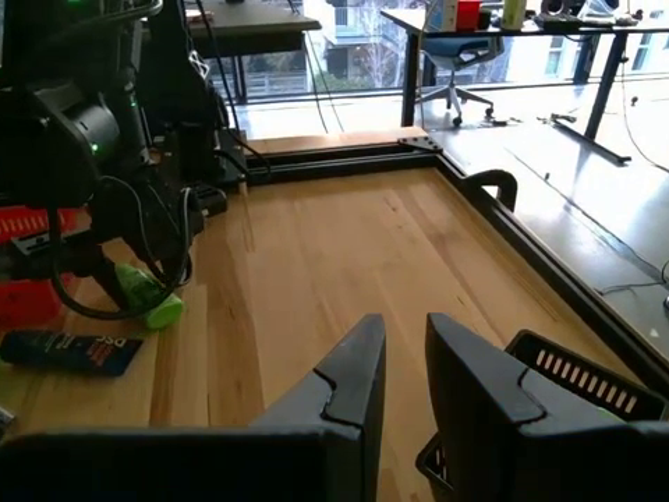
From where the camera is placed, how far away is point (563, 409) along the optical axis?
0.193 ft

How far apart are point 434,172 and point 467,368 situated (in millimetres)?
678

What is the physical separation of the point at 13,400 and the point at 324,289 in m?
0.280

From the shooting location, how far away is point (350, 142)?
30.49 inches

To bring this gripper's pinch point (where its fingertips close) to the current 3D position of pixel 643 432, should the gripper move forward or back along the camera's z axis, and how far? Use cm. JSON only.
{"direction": "back", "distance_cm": 7.4}

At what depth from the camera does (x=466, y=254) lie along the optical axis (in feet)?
1.753

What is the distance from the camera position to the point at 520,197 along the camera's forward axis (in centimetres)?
244.4

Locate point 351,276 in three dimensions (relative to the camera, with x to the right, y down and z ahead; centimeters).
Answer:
(2.0, 2.9, 50.3)

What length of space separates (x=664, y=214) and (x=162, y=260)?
105.06 inches

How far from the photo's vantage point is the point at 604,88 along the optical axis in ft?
9.504

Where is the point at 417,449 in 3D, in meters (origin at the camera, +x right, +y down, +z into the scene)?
(0.062, 0.148, 0.330)

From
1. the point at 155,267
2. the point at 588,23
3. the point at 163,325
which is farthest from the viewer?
the point at 588,23

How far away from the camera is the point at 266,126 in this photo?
3240 mm

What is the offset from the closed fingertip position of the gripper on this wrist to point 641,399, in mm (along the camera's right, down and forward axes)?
(198, 87, 192)

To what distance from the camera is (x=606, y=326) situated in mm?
410

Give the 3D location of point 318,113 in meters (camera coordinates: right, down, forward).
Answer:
(-0.115, -1.037, 3.415)

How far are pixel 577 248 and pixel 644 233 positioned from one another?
419mm

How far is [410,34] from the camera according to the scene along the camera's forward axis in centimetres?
240.0

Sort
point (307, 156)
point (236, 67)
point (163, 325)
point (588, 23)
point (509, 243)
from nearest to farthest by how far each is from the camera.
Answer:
point (163, 325), point (509, 243), point (307, 156), point (588, 23), point (236, 67)

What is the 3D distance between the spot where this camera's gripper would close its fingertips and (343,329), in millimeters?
334

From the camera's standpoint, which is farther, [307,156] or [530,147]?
[530,147]

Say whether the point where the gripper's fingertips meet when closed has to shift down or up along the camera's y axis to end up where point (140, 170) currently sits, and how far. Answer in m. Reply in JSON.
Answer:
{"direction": "up", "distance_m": 0.085}

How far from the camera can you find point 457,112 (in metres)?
3.409

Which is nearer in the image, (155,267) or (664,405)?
(664,405)

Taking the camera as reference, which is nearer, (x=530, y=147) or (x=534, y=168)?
(x=534, y=168)

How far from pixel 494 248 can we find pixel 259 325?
29.5 centimetres

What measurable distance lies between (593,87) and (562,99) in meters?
0.426
